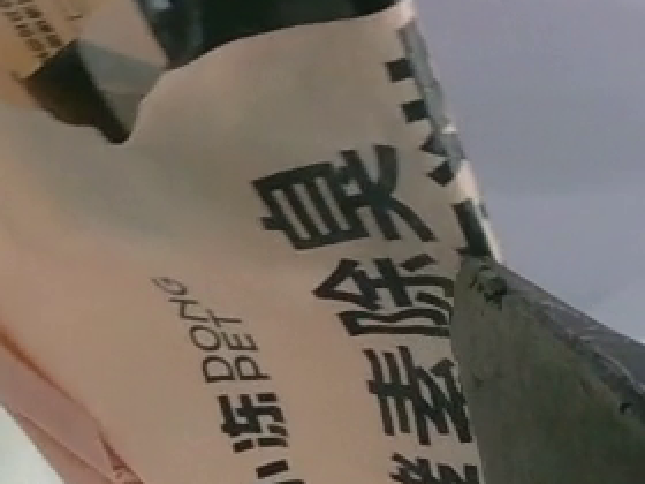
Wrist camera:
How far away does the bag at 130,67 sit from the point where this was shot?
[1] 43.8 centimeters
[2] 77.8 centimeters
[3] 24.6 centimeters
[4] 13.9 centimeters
4
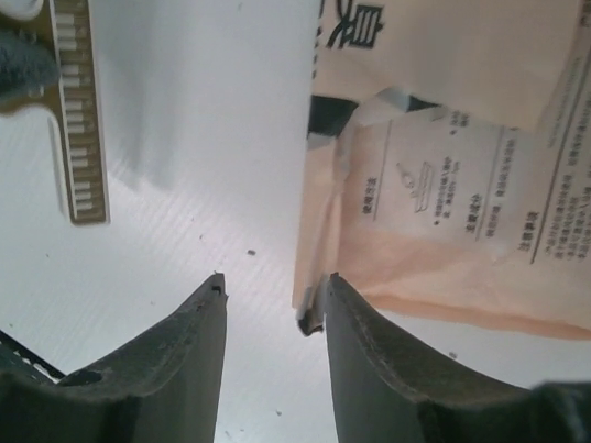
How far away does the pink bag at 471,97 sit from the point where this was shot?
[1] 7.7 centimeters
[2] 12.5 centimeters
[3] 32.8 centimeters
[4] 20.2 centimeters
4
